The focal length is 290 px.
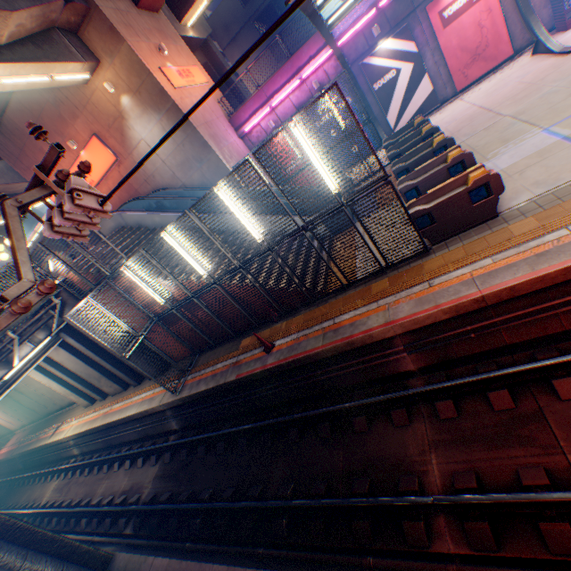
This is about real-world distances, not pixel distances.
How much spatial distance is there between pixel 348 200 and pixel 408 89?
43.4 ft

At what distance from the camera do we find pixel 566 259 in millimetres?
5375

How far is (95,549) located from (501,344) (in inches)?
425

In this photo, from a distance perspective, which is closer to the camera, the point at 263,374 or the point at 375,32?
the point at 263,374

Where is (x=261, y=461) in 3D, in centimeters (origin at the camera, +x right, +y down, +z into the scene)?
(-67, 496, 803)

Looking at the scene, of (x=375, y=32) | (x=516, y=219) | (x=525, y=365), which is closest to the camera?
(x=525, y=365)

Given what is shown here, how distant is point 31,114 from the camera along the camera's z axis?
16422 mm

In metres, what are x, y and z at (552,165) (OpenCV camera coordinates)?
(6.86, -3.08, 7.33)

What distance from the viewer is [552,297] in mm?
5656

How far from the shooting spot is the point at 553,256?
18.3 ft

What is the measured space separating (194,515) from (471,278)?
9513mm

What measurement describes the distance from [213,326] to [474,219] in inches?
372

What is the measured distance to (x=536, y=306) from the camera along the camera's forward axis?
5730 mm

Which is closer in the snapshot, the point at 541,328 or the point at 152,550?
the point at 541,328

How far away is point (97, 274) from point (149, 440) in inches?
314

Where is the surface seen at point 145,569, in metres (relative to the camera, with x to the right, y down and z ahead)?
(-3.10, 6.30, 6.33)

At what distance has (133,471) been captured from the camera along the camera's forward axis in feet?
38.8

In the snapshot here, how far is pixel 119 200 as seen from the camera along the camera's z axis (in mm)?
18859

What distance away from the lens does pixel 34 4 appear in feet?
34.4

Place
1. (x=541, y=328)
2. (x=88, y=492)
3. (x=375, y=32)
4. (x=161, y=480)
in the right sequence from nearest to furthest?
(x=541, y=328)
(x=161, y=480)
(x=88, y=492)
(x=375, y=32)

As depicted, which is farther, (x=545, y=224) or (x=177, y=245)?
(x=177, y=245)

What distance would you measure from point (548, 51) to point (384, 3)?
7.43 meters

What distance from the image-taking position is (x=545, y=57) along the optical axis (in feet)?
40.5
